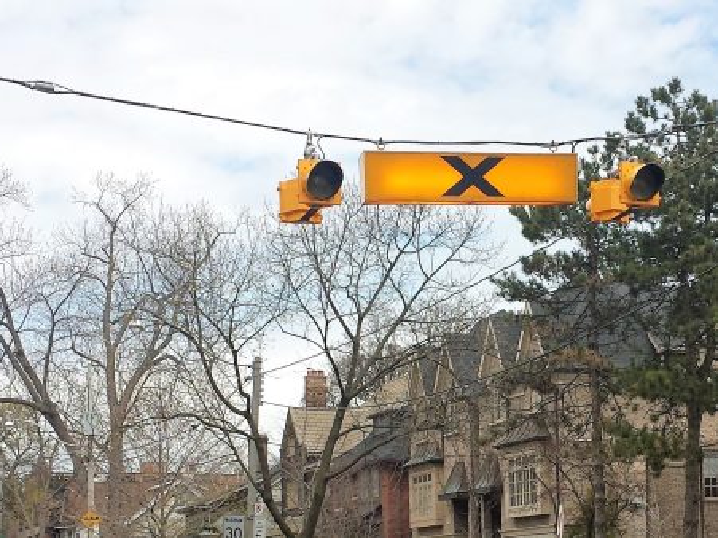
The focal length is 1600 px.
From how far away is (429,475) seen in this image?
61.5 m

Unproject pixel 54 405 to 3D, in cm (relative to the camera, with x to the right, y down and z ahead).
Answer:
(-829, 372, 4438)

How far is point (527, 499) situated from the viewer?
167ft

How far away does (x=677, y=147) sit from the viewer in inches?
1412

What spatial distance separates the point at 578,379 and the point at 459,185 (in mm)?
28293

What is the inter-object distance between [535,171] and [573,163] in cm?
34

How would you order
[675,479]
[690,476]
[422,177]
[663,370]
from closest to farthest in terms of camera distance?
1. [422,177]
2. [663,370]
3. [690,476]
4. [675,479]

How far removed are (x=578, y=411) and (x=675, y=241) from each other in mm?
5342

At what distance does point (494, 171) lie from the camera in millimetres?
12754

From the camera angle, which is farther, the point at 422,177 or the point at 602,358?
the point at 602,358

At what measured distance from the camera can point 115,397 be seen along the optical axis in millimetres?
45165

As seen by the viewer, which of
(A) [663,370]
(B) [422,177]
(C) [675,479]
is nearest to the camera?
(B) [422,177]

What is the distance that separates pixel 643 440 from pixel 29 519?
100 feet

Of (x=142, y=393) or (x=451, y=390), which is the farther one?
(x=142, y=393)

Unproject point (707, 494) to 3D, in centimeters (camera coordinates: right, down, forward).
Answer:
(1025, 663, 4658)

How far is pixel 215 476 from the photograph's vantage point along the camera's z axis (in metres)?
53.0

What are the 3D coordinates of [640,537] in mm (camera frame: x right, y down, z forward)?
(7895, 7524, 44502)

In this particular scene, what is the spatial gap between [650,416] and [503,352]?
31.4 ft

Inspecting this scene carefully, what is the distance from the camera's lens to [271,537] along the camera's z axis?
66.1m

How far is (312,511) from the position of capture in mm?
34252

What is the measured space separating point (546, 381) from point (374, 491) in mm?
29624

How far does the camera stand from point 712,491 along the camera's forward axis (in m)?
46.7
